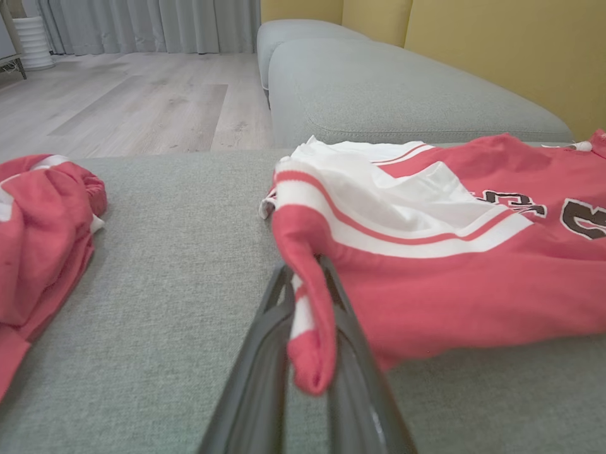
the yellow wall at (531, 50) camera distance: 0.743 metres
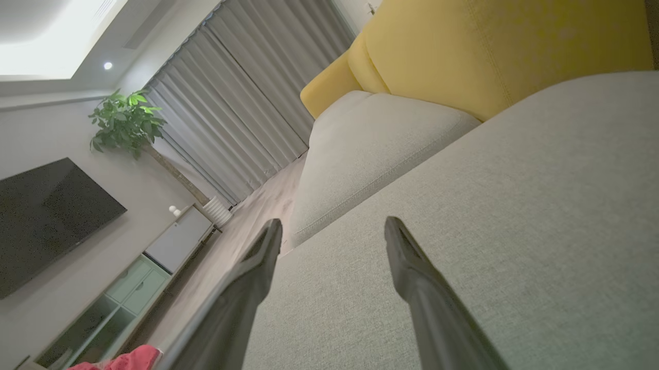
the spot at pixel (184, 276) camera distance: 2.649 metres
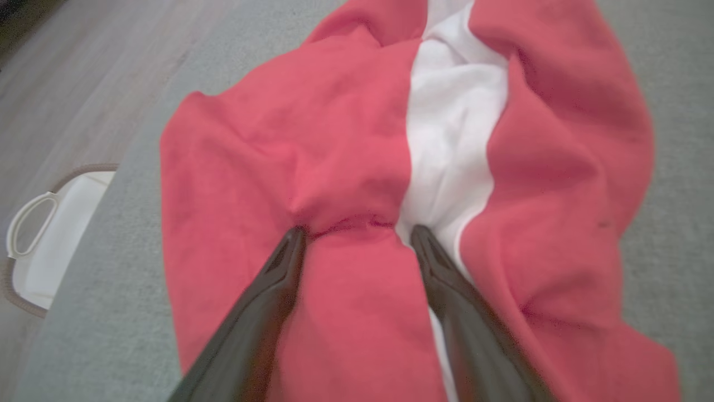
the spot at pixel (157, 261) camera distance: 0.130 metres
